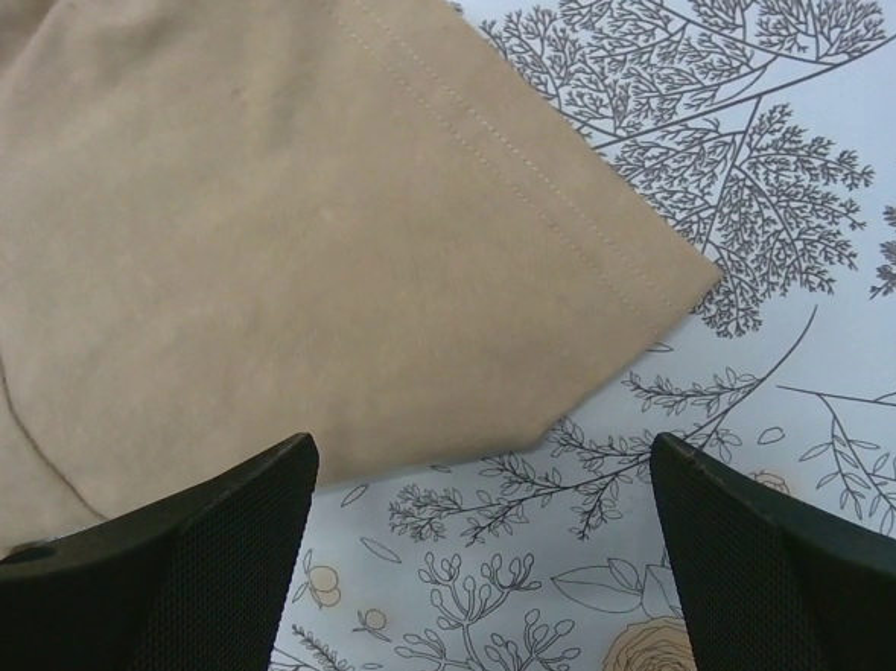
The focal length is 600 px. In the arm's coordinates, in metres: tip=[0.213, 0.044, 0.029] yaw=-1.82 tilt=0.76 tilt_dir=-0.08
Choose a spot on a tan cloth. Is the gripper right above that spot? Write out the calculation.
Tan cloth: pixel (289, 216)
Spot straight below the gripper: (493, 431)
Offset right in the picture ≈ -0.060 m
Offset up in the picture ≈ 0.060 m
Picture right, in the arm's axes = (cos(yaw), sin(yaw)) = (cos(-1.82), sin(-1.82)) = (-0.247, -0.969)
Picture up, in the arm's axes = (-sin(yaw), cos(yaw)) = (0.969, -0.247)
Move = offset right * picture right + offset up * picture up = -0.060 * (-0.247, -0.969) + 0.060 * (0.969, -0.247) = (0.073, 0.043) m
Target = tip + move = (0.213, 0.044) + (0.073, 0.043) = (0.286, 0.087) m
Distance to move = sqrt(0.073^2 + 0.043^2) = 0.085 m
Lined up (within 0.02 m)? 0.085 >= 0.02, so no
